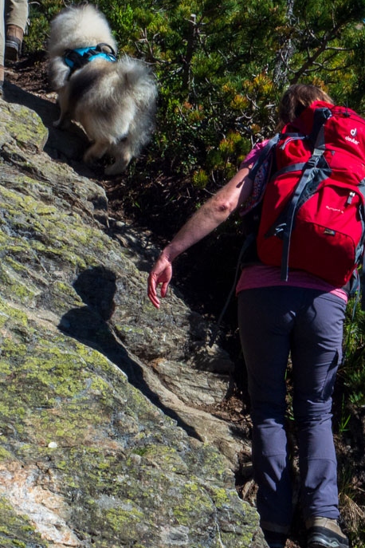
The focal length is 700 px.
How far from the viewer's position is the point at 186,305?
4975 millimetres

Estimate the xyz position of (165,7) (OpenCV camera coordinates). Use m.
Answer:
(-0.19, -2.85, 7.31)

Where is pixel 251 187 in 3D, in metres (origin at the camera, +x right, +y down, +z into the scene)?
(0.37, -0.46, 3.75)

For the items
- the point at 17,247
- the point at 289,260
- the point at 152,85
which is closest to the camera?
the point at 289,260

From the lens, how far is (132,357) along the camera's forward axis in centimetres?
438

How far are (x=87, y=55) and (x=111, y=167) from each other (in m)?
0.96

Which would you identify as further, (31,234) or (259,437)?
(31,234)

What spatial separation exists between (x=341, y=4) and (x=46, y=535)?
409cm

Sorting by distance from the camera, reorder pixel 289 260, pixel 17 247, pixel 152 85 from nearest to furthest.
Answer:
1. pixel 289 260
2. pixel 17 247
3. pixel 152 85

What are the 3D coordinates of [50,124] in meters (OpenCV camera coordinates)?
(-1.16, -1.32, 6.11)

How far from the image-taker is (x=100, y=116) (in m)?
5.57

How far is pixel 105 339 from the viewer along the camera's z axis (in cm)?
426

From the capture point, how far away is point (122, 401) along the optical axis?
3689mm

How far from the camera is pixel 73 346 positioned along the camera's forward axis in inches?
151

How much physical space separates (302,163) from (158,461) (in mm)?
1615

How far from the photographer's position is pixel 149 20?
6.07m

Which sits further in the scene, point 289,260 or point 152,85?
point 152,85

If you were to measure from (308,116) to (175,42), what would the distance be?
2765mm

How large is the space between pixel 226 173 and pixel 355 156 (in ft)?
5.95

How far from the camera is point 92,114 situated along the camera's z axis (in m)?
5.59

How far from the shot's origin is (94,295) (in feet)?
14.7

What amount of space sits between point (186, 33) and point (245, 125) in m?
1.04
